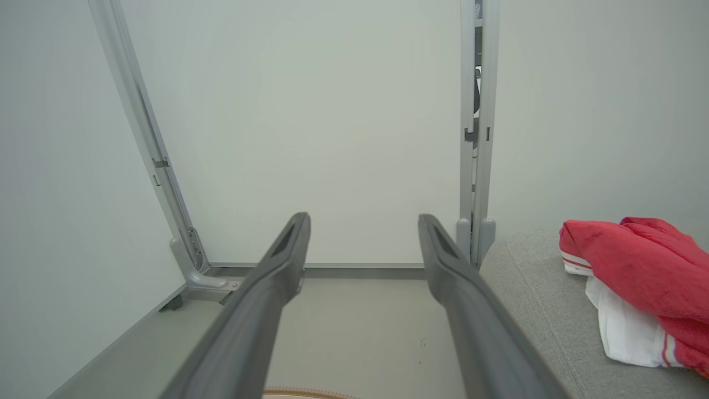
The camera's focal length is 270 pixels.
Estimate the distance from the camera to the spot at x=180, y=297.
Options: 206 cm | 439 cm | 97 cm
97 cm
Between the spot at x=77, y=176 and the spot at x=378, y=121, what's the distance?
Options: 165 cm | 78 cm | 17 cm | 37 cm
78 cm
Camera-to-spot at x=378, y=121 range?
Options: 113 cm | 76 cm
76 cm
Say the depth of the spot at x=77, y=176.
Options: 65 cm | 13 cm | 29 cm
65 cm
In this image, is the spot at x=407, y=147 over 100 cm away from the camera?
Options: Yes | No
No
